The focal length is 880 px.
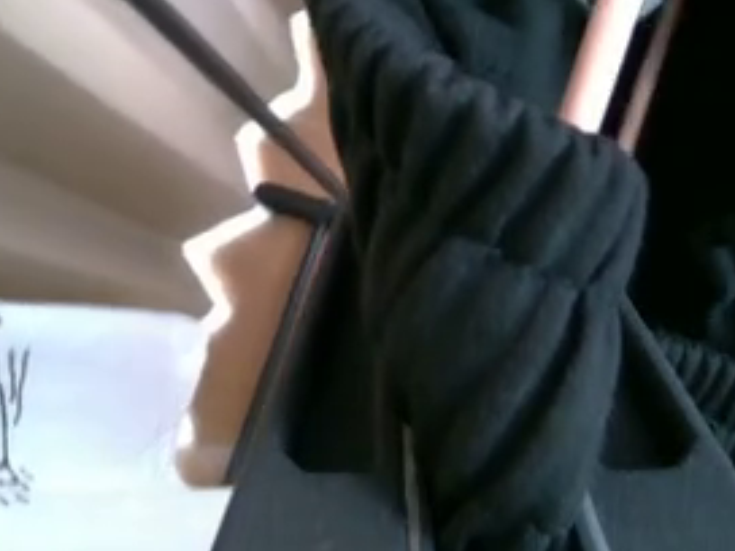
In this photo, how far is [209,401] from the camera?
4.363 feet

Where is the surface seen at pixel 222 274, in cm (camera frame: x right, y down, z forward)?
(-22.4, -0.4, 137.7)

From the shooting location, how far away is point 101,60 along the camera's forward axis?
95.0 cm

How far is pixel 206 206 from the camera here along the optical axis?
127.6 cm

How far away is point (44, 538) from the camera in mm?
513

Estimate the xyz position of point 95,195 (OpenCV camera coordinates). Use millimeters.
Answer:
(-321, -96, 1047)

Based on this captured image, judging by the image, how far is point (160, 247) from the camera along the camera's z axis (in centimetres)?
122.3

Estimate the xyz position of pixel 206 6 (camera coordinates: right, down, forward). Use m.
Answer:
(-0.190, -0.321, 1.037)

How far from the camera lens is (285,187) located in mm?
1362

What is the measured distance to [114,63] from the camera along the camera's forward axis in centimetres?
97.2

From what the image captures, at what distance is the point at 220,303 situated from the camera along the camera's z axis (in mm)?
1366

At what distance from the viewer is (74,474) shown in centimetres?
76.6
